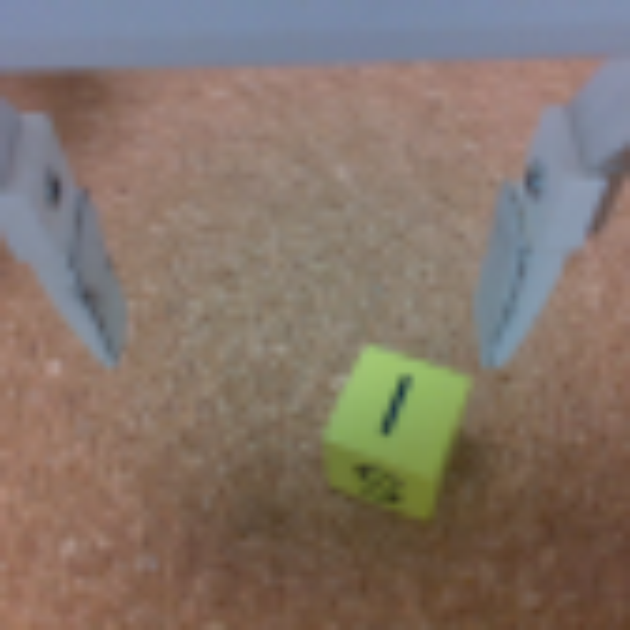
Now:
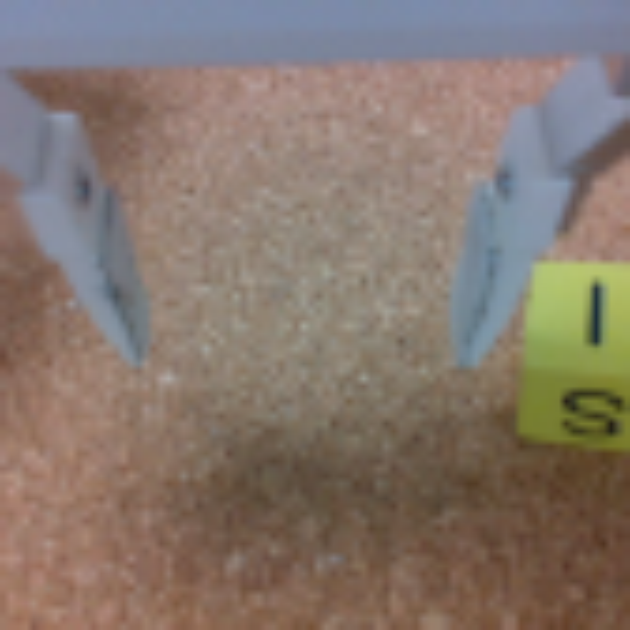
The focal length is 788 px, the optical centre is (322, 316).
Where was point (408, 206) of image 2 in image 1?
[306, 249]
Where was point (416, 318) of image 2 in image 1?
[279, 358]
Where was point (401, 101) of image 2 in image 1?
[332, 141]
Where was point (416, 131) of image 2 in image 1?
[336, 175]
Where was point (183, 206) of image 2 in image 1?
[113, 203]
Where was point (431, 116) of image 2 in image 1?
[353, 163]
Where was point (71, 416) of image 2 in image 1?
out of view
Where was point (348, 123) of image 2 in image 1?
[280, 153]
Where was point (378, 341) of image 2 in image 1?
[242, 372]
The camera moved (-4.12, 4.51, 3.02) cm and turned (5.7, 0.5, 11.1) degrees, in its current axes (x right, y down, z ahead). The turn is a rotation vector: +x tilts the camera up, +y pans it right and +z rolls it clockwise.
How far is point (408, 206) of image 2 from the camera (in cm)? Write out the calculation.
Match in image 1: (306, 249)
Lens distortion: small
Without the rotation = (306, 249) rotated by (-5.7, -0.5, -11.1) degrees = (294, 332)
Shift in y = 332 - 206 = 126 px
Pixels from centre = 332 - 316 = 16 px
Depth = (focal length * move down - pixels from centre * move ahead) / shift = (788 * 4.51 - 16 * 3.02) / 126 = (3553.88 - 48.32) / 126 = 3505.56 / 126 = 27.8 cm
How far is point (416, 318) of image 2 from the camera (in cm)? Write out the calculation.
Match in image 1: (279, 358)
Lens distortion: small
Without the rotation = (279, 358) rotated by (-5.7, -0.5, -11.1) degrees = (288, 445)
Shift in x = 288 - 416 = -128 px
Pixels from centre = 288 - 322 = -34 px
Depth = (focal length * move right - pixels from centre * move ahead) / shift = (788 * (-4.12) - (-34) * 3.02) / (-128) = (-3246.56 - (-102.68)) / (-128) = -3143.88 / (-128) = 24.6 cm
